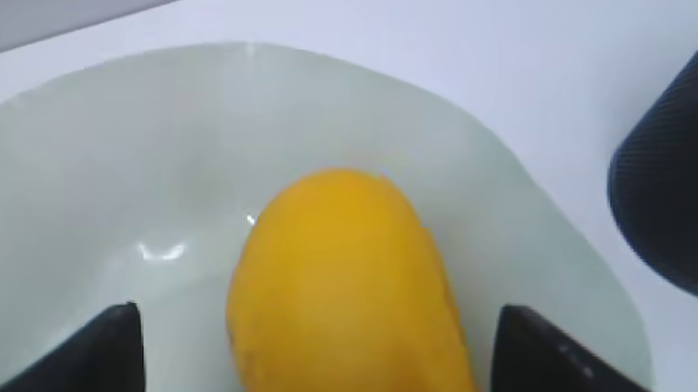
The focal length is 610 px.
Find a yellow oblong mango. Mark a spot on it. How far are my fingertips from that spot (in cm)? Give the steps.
Where the fingertips would meet: pixel (315, 365), depth ≈ 12.0 cm
Yellow oblong mango: pixel (349, 353), depth ≈ 14.8 cm
Ahead = object depth - fingertip depth = 14.8 - 12.0 = 2.8 cm
Right of the fingertips ≈ 0.9 cm
Down from the fingertips ≈ 0.5 cm
Total distance = √(ahead² + right² + down²) = √(2.8² + 0.9² + 0.5²) = 3.0 cm
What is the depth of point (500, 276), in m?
0.169
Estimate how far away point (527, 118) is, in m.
0.240
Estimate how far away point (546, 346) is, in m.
0.098
